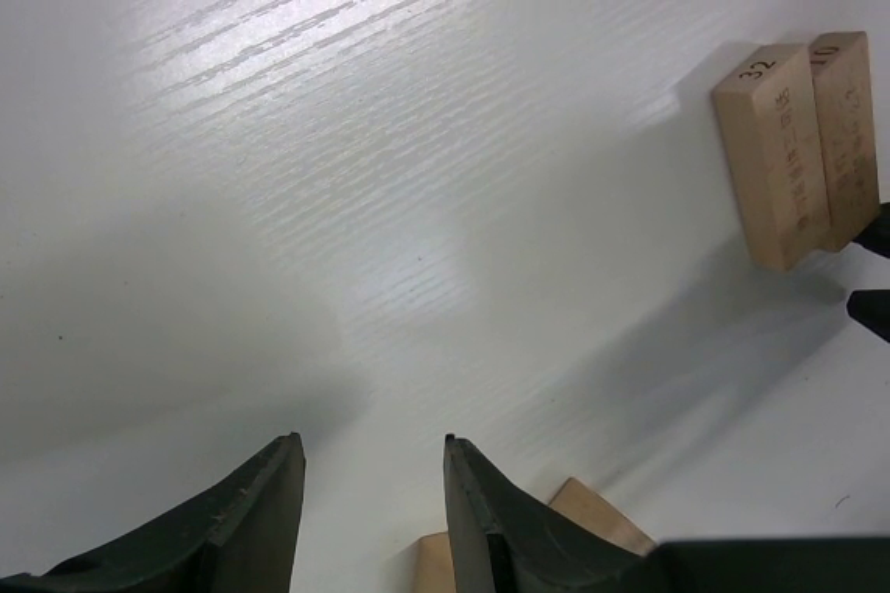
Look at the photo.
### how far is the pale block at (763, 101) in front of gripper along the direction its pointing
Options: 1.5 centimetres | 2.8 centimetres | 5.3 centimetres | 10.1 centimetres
10.1 centimetres

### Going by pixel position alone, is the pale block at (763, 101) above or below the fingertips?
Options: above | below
above

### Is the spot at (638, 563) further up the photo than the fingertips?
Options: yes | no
no

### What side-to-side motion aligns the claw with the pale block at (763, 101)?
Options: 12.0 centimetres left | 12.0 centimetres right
12.0 centimetres right

